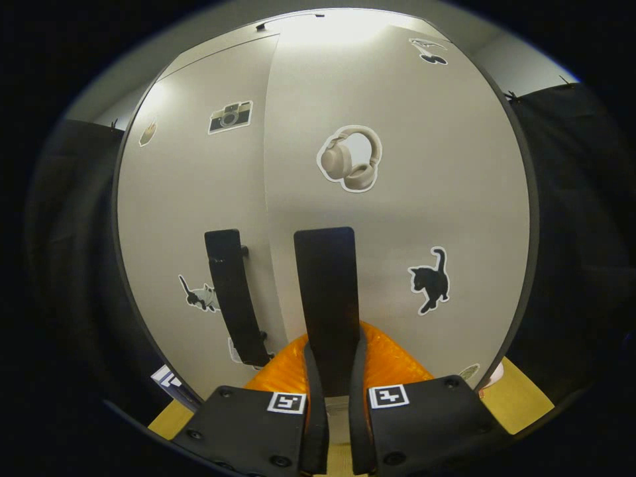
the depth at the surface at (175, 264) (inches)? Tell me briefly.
In camera coordinates, the surface at (175, 264) has a depth of 7.6 in.
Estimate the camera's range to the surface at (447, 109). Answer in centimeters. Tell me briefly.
In camera coordinates, the surface at (447, 109) has a depth of 12.8 cm.
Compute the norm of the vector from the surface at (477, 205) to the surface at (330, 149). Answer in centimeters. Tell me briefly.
distance from the surface at (477, 205) to the surface at (330, 149) is roughly 13.0 cm
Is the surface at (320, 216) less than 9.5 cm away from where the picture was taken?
no
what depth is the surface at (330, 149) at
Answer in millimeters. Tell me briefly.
The surface at (330, 149) sits 144 mm from the camera.
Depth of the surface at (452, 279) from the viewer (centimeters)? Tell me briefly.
The z-distance from the camera to the surface at (452, 279) is 14.8 cm.
